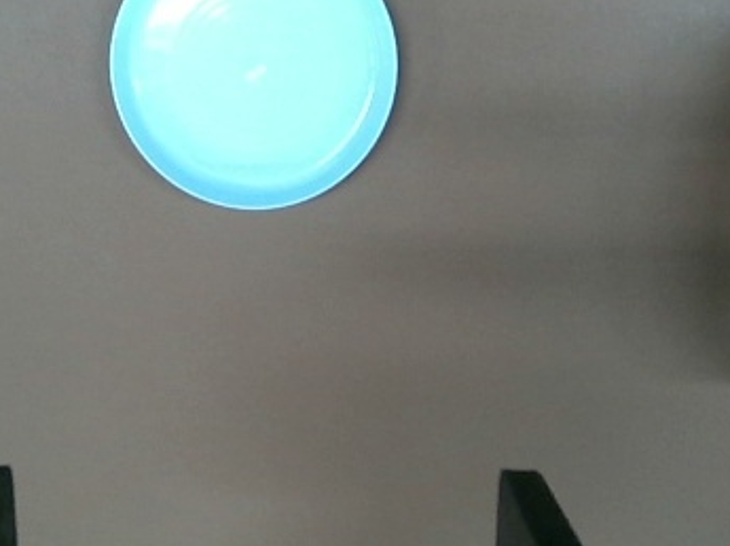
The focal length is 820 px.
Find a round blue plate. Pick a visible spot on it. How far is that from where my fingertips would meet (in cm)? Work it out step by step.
Where the fingertips would meet: pixel (255, 516), depth: about 16.4 cm
Round blue plate: pixel (254, 60), depth: about 53.9 cm
Forward = object depth - fingertip depth = 53.9 - 16.4 = 37.5 cm
Right of the fingertips: about -2.4 cm
Down from the fingertips: about -15.8 cm
Straight-line distance = sqrt(forward^2 + right^2 + down^2) = sqrt(37.5^2 + (-2.4)^2 + (-15.8)^2) = 40.8 cm
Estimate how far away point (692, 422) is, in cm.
59.1
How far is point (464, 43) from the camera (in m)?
0.541
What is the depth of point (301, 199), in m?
0.550
